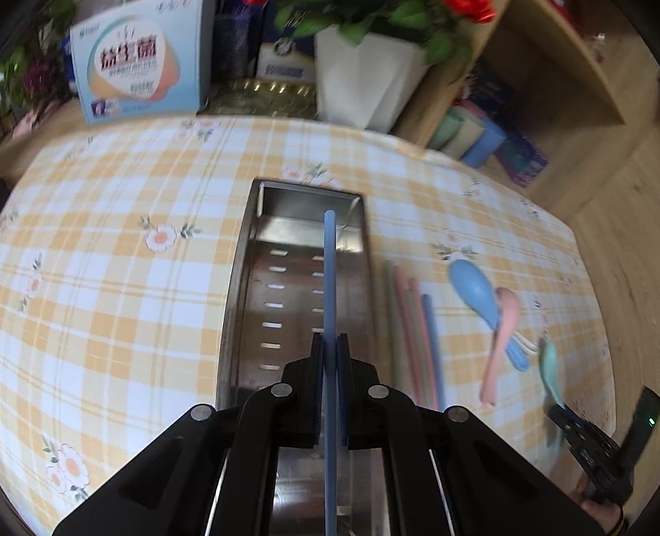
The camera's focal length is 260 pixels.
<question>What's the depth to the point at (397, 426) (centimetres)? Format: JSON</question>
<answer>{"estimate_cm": 5.9}</answer>
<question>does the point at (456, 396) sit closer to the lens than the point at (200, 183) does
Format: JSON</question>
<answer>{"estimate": true}</answer>
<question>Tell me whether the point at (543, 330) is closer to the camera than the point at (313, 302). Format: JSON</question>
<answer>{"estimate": false}</answer>
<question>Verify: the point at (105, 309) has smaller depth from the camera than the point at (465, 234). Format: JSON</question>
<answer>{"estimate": true}</answer>
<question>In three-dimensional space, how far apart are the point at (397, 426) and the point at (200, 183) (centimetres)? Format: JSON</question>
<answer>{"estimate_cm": 26.8}</answer>
